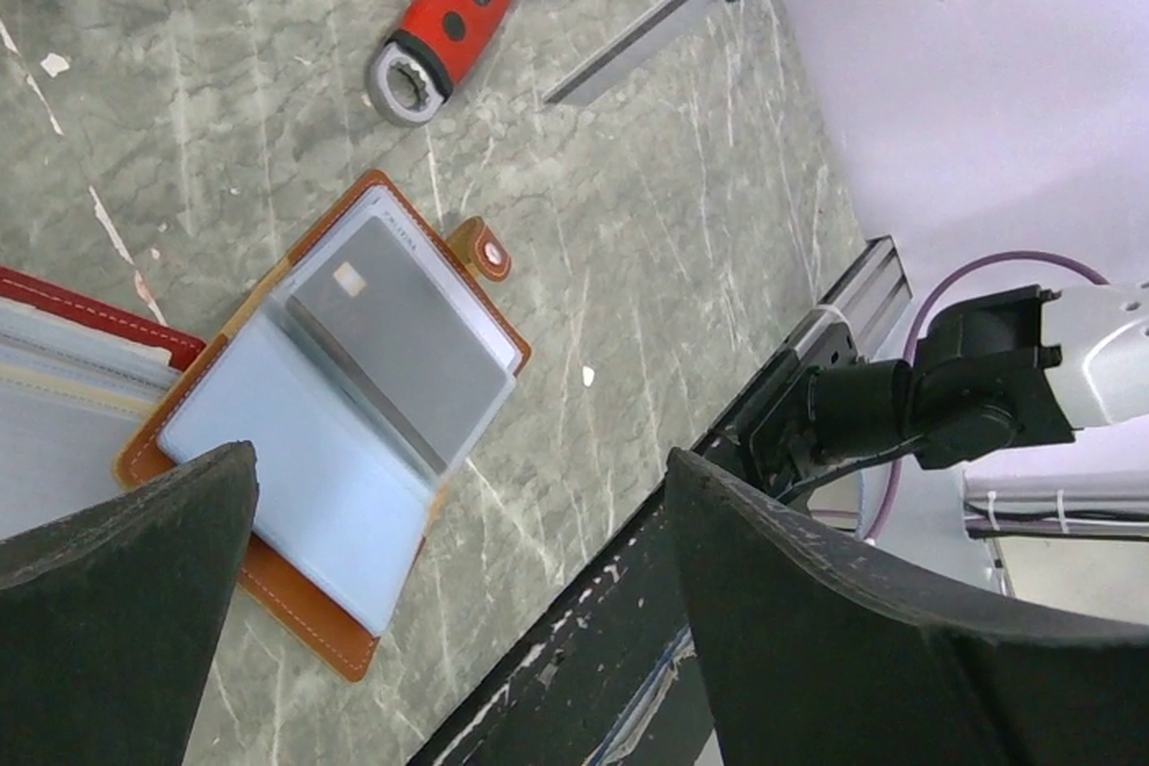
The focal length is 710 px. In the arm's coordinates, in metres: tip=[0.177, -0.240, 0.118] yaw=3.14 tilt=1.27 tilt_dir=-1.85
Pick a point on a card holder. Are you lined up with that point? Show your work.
Card holder: at (279, 586)
Going straight down, the gripper lands at: (280, 491)
Error right in the image ≈ 0.003 m
Error up in the image ≈ -0.027 m
Image right, in the arm's axes = (cos(yaw), sin(yaw)) = (cos(3.14), sin(3.14)) = (-1.000, 0.002)
Image up, in the arm's axes = (-sin(yaw), cos(yaw)) = (-0.002, -1.000)
Move = error right × image right + error up × image up = 0.003 × (-1.000, 0.002) + (-0.027) × (-0.002, -1.000) = (-0.003, 0.027) m
Goal = tip + move = (0.177, -0.240) + (-0.003, 0.027) = (0.174, -0.213) m
Distance to move = √((-0.003)² + 0.027²) = 0.027 m
Lined up (within 0.02 m)? 0.027 ≥ 0.02, so no
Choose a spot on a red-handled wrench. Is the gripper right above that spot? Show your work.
Red-handled wrench: at (452, 17)
Going straight down, the gripper lands at: (280, 491)
Error right in the image ≈ 0.058 m
Error up in the image ≈ 0.207 m
Image right, in the arm's axes = (cos(yaw), sin(yaw)) = (cos(3.14), sin(3.14)) = (-1.000, 0.002)
Image up, in the arm's axes = (-sin(yaw), cos(yaw)) = (-0.002, -1.000)
Move = error right × image right + error up × image up = 0.058 × (-1.000, 0.002) + 0.207 × (-0.002, -1.000) = (-0.058, -0.207) m
Goal = tip + move = (0.177, -0.240) + (-0.058, -0.207) = (0.119, -0.447) m
Distance to move = √((-0.058)² + (-0.207)²) = 0.215 m
Lined up (within 0.02 m)? 0.215 ≥ 0.02, so no
